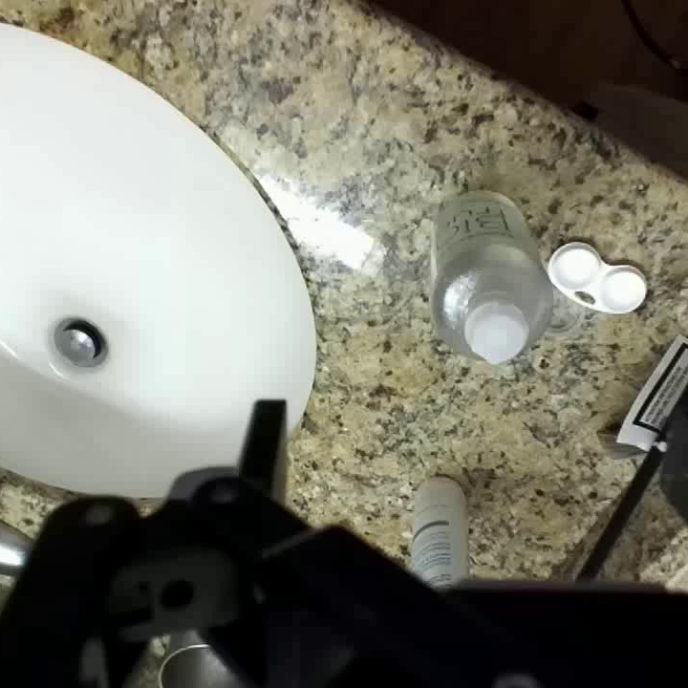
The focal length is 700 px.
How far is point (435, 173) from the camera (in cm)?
43.1
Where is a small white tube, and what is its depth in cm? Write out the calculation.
Position in the image: (440, 507)
Edges: (412, 531), (467, 531)
Size in the image = 467 - 412 = 55 px
Actual size ≈ 3.8 cm
Distance from the camera = focal length · actual size / size in the image = 700 · 3.8 / 55 = 48.4 cm
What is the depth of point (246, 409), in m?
0.527
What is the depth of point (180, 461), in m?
0.553
